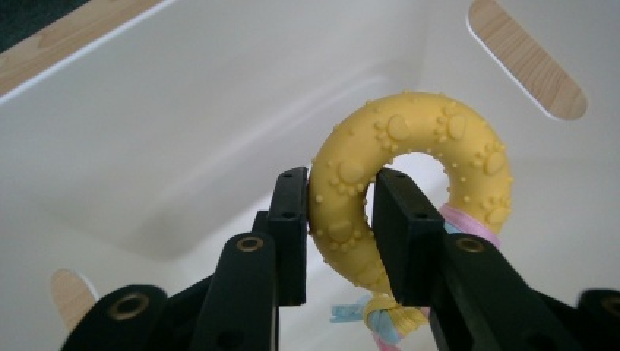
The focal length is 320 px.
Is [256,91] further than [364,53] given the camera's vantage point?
No

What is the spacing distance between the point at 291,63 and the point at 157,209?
0.140 meters

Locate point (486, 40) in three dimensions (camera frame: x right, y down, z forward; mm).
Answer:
(100, -77, 179)

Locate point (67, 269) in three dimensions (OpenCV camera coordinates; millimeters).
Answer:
(-116, 45, 150)

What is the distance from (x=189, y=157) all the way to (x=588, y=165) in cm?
24.3

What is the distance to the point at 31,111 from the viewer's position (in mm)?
120

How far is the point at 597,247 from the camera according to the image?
189 millimetres

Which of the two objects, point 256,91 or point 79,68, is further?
point 256,91

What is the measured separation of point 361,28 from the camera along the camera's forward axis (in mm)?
212

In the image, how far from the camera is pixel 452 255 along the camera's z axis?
67 mm

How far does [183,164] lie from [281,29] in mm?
113

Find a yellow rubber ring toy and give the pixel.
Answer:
(408, 157)

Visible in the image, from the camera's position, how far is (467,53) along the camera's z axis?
7.71 inches

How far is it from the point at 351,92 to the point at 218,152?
4.64 inches

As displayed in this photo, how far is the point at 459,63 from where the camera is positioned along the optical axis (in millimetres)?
205

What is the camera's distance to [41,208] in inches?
5.72

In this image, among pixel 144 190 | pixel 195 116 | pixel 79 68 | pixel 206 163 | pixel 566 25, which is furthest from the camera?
pixel 206 163

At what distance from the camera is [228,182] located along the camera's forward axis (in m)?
0.247
